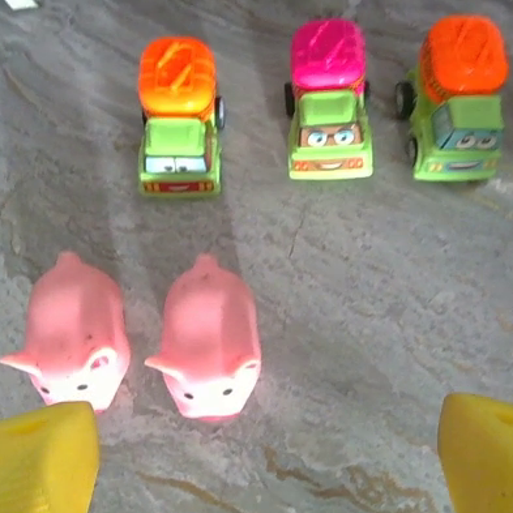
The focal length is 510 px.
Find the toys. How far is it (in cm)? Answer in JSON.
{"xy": [205, 337], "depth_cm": 14.9}
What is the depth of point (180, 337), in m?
0.15
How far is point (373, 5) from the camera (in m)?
0.22
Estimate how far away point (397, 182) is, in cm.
18.8
